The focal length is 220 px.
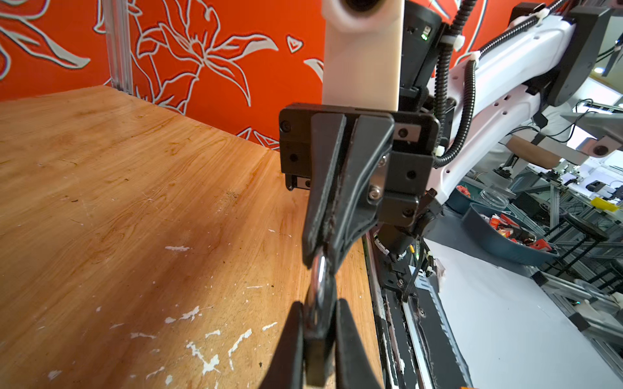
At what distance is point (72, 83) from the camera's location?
1.681 ft

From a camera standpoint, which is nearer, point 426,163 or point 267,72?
point 426,163

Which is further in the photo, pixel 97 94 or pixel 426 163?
pixel 97 94

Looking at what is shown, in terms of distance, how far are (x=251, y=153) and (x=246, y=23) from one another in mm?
307

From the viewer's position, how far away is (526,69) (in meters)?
0.267

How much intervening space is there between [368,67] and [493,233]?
660 mm

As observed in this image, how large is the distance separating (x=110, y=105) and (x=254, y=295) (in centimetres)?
54.6

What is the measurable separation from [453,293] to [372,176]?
424 millimetres

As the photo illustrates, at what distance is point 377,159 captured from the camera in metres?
0.109

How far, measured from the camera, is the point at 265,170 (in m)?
0.527

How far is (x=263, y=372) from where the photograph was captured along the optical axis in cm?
22.7

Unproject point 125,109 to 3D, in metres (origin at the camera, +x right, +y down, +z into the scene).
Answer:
(-0.453, -0.172, 0.514)

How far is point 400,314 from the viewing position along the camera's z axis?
35.0cm

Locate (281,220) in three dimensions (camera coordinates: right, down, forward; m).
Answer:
(-0.066, 0.059, 0.413)

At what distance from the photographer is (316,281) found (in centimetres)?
7.7

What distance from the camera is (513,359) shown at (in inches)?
14.01

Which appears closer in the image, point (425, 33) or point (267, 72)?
point (425, 33)
